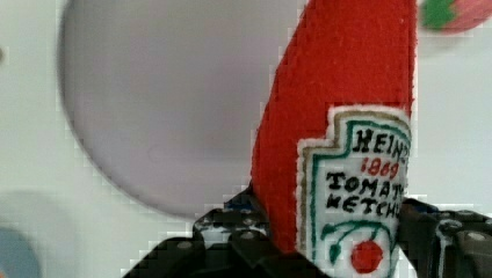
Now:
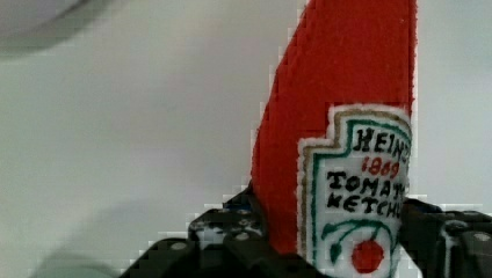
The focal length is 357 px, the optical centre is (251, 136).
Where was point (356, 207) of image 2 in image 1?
moved
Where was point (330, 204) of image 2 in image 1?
moved
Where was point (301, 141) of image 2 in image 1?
moved
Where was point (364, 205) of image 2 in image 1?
moved
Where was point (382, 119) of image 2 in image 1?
moved
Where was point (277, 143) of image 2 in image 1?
moved
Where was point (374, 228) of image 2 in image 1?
moved
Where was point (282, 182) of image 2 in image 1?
moved
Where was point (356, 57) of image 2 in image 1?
moved
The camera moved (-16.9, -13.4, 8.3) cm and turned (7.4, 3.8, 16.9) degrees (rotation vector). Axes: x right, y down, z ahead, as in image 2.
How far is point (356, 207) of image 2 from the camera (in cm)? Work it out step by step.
Same point in image 1: it moved, so can't triangulate
Depth ~ 12.8 cm
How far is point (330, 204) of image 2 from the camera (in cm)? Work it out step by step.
Same point in image 1: it moved, so can't triangulate
Depth ~ 12.8 cm
